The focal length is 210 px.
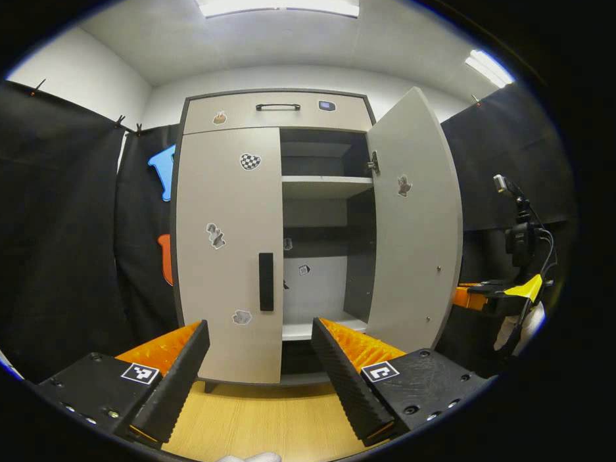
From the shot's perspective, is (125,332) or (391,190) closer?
(391,190)

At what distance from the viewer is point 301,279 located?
723mm

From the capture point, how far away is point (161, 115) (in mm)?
1099

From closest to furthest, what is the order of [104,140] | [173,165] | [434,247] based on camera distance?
[434,247] < [173,165] < [104,140]

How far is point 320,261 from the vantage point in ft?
2.415

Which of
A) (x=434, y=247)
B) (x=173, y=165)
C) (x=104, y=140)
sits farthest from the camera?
(x=104, y=140)

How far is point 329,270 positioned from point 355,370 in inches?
26.47

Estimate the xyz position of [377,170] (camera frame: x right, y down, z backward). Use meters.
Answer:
(0.172, -0.161, -0.469)

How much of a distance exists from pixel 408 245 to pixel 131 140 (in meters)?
1.308

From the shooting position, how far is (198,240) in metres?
0.423

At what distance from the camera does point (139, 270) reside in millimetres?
737

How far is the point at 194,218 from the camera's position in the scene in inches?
16.59

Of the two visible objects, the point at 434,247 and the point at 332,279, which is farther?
the point at 332,279

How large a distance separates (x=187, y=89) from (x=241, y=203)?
5.398ft

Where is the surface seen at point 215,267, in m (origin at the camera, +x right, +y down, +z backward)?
(-0.203, 0.093, -0.430)

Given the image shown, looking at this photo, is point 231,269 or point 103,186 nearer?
point 231,269

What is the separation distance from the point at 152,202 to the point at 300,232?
2.351 ft

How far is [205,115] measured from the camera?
425 millimetres

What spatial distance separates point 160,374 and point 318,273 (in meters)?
0.696

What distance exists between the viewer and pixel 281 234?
45.4 cm

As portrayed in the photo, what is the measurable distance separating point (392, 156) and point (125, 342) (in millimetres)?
1342

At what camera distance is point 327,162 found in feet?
2.432

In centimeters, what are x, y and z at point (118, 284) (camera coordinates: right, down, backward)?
(-88.6, 30.4, -67.0)
